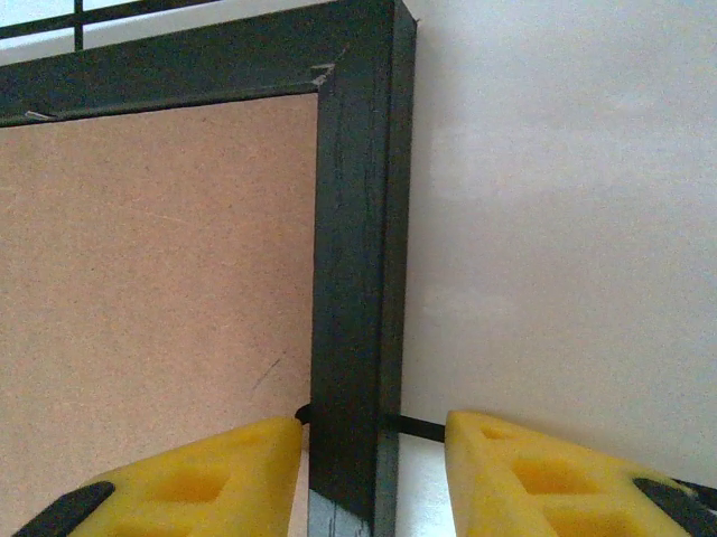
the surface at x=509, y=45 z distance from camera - 8.4 cm
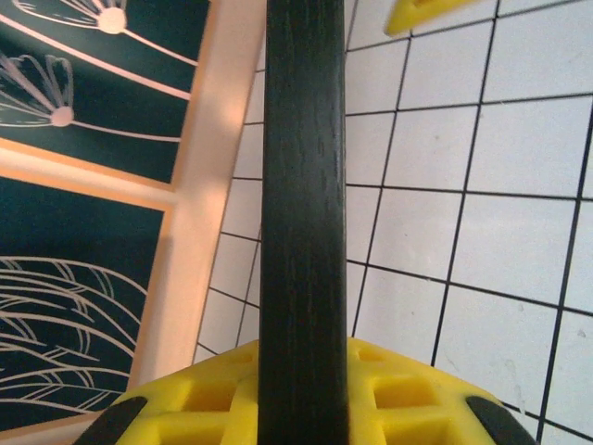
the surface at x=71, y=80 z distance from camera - 46.1 cm
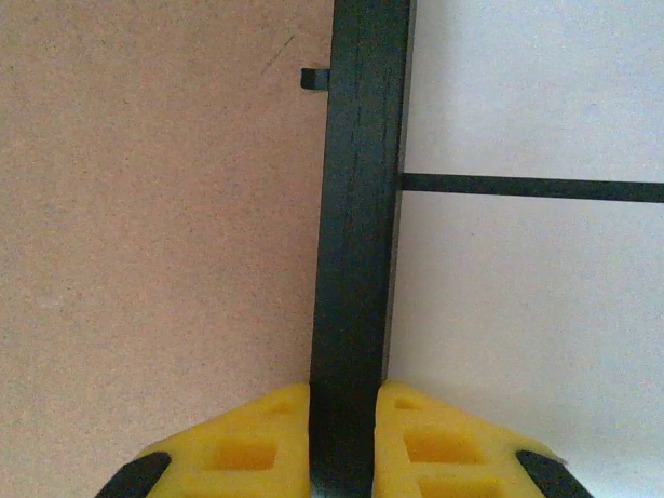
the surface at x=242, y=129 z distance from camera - 10.4 cm
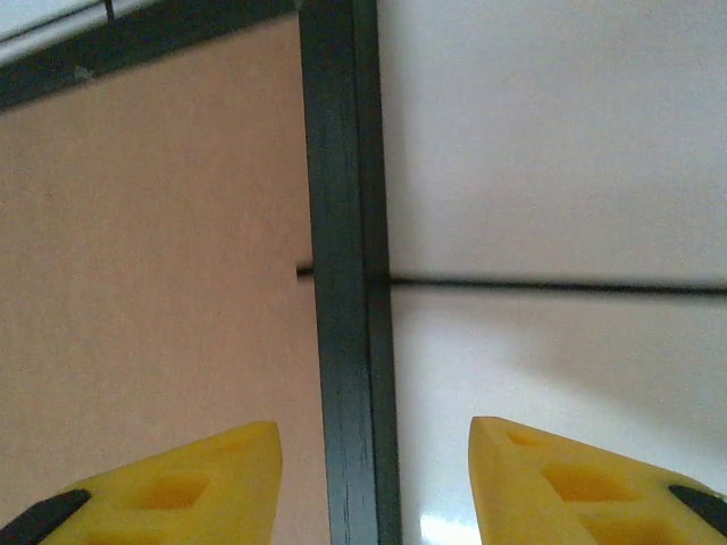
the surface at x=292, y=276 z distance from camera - 13.0 cm
